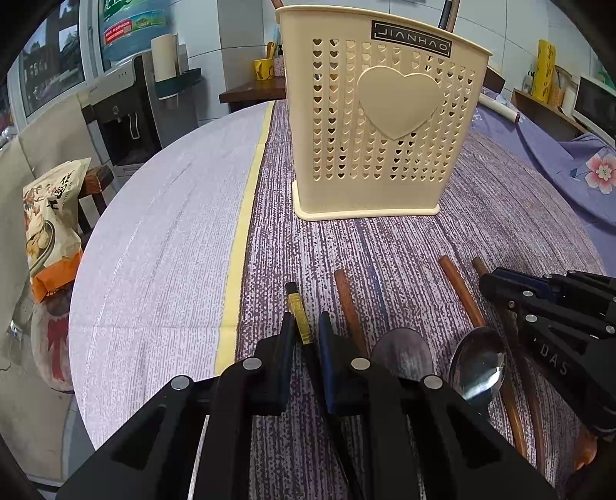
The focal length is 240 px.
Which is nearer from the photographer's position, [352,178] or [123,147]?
[352,178]

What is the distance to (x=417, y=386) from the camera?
0.066 meters

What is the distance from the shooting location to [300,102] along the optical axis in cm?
11.3

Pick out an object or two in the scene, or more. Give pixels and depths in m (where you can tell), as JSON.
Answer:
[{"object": "water dispenser", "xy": [127, 107]}, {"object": "gold band", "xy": [299, 312]}, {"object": "cream heart-pattern utensil holder", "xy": [384, 115], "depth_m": 0.120}, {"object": "snack bag", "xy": [50, 223]}]

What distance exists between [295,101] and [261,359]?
134 millimetres

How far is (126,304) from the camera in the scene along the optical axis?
0.135m

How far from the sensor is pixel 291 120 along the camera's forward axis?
5.06 inches

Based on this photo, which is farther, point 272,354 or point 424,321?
point 424,321

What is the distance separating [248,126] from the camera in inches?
12.91

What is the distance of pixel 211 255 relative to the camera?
0.537 feet

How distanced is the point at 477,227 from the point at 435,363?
0.472 feet

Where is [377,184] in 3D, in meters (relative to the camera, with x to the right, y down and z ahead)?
(0.052, -0.056, 0.166)

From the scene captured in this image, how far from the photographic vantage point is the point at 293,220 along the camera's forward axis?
0.612 ft

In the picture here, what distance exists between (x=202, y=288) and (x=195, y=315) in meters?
0.020

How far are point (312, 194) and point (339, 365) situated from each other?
0.413ft

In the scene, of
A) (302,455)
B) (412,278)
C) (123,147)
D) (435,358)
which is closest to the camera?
(302,455)

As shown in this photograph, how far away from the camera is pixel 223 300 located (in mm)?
140

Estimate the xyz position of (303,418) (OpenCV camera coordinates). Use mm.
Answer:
(-2, 78, 96)
